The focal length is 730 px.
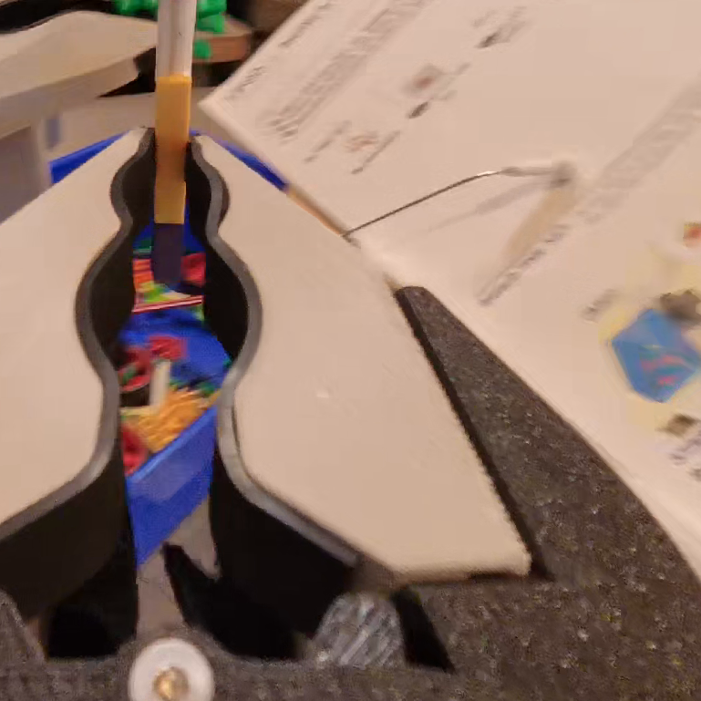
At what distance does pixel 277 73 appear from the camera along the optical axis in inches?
15.25

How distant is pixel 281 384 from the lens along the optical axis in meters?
0.083

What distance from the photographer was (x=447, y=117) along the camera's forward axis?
33.4 cm

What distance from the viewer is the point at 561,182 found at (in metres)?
0.304

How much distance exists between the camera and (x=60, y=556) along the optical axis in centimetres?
7.0

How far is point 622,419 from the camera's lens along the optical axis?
0.269 m
